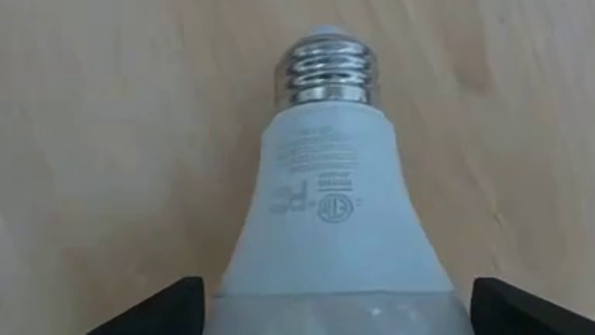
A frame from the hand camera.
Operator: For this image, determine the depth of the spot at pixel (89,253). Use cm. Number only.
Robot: 13.1
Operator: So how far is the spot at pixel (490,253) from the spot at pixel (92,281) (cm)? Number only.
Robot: 11.0
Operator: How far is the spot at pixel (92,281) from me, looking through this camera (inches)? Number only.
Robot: 5.2
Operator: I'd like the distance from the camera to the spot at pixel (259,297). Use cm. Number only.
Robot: 9.1
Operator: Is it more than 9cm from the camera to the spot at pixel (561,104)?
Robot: Yep
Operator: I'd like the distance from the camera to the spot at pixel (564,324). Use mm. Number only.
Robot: 79
